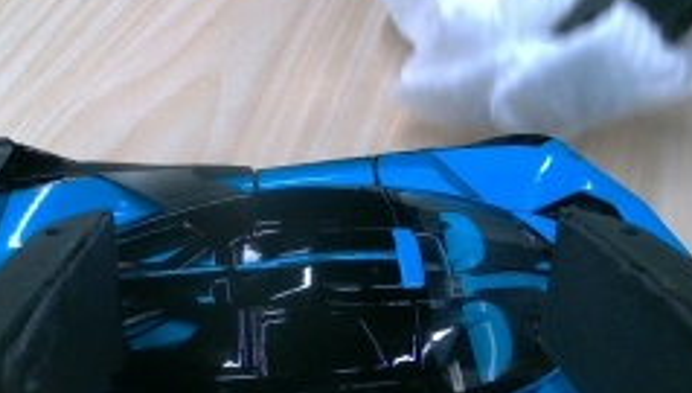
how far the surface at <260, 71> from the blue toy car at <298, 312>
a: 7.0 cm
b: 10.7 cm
b
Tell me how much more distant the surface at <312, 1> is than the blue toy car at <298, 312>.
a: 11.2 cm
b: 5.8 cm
a
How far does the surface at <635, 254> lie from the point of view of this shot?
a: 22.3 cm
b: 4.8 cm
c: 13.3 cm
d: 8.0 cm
d
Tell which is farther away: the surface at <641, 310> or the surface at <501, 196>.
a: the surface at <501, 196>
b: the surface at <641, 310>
a
